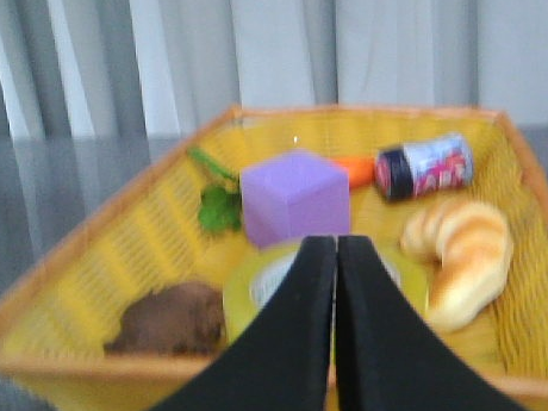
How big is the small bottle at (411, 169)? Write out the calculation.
Physical span ≈ 8.7 cm
Edge pixels: (375, 178), (471, 156)
Apparent span = √((471 - 375)² + (178 - 156)²) = 98 px
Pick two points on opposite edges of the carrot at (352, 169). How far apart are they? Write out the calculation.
Physical span ≈ 3.1 cm
Edge pixels: (352, 156), (352, 188)
Apparent span = 188 - 156 = 32 px
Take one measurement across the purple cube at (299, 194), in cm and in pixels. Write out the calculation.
Physical span ≈ 8.1 cm
Edge pixels: (243, 204), (348, 187)
Apparent span = √((348 - 243)² + (204 - 187)²) = 106 px
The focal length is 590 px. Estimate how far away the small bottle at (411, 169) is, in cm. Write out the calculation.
Distance = focal length · physical span / apparent span = 590 · 8.7 / 98 = 52.4 cm
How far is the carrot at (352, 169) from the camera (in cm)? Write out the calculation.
Distance = focal length · physical span / apparent span = 590 · 3.1 / 32 = 57.2 cm
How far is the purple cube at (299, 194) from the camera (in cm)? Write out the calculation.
Distance = focal length · physical span / apparent span = 590 · 8.1 / 106 = 45.1 cm
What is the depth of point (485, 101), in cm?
73.9
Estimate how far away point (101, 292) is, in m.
0.334
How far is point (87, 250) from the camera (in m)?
0.337
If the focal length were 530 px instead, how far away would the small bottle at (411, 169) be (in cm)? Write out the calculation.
Distance = focal length · physical span / apparent span = 530 · 8.7 / 98 = 47.1 cm
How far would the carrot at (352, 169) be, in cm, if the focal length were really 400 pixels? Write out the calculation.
Distance = focal length · physical span / apparent span = 400 · 3.1 / 32 = 38.8 cm
